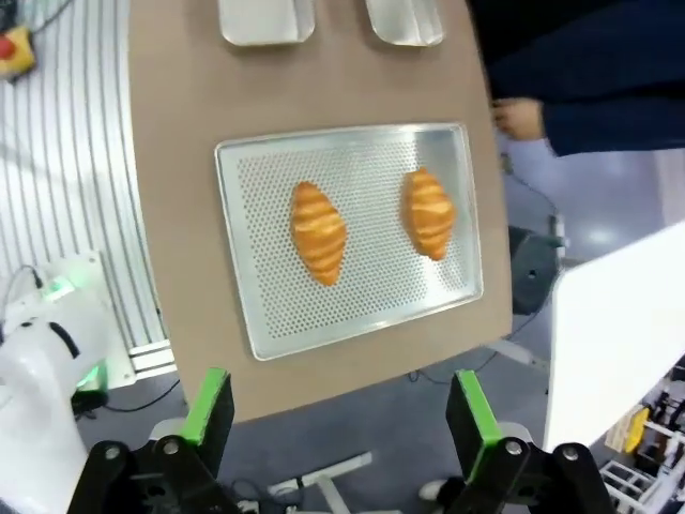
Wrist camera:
What are the coordinates, in centimeters, of the bread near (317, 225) in a camera-centered frame with axes x forward, y left, z up?
(50.6, 3.4, 5.1)
